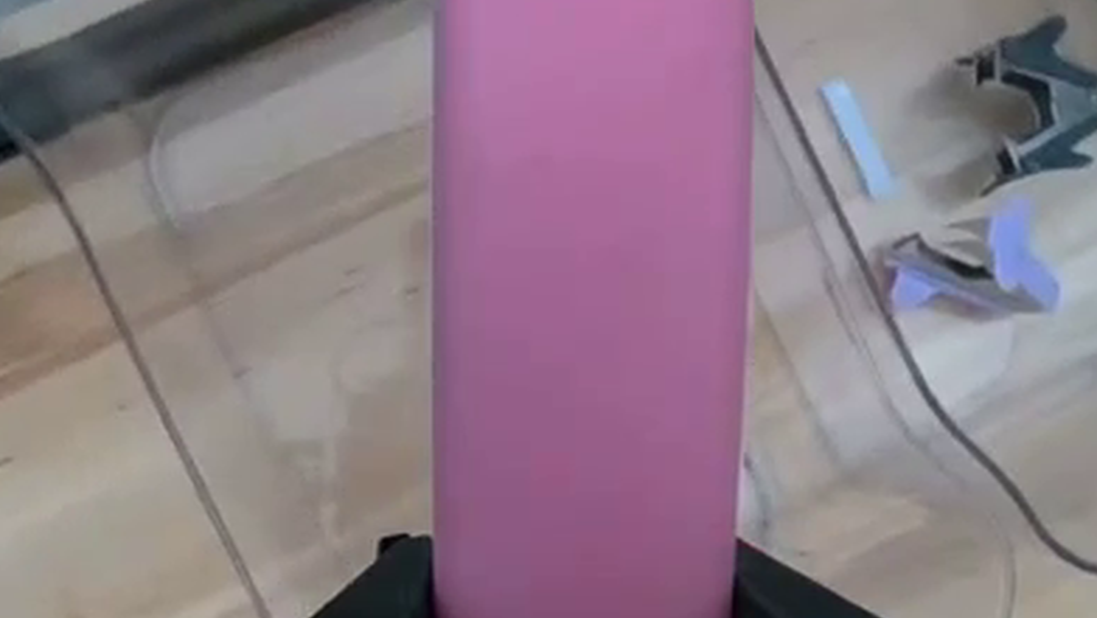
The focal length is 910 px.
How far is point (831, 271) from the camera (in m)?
0.319
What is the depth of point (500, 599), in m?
0.084
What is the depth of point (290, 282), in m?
0.297
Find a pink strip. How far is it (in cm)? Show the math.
Position in the image: (593, 37)
Edges: (436, 418), (739, 418)
Size in the image = 739 - 436 = 303 px
Real size ~ 2.8 cm
Distance from the camera = focal length * real size / size in the image = 910 * 2.8 / 303 = 8.4 cm
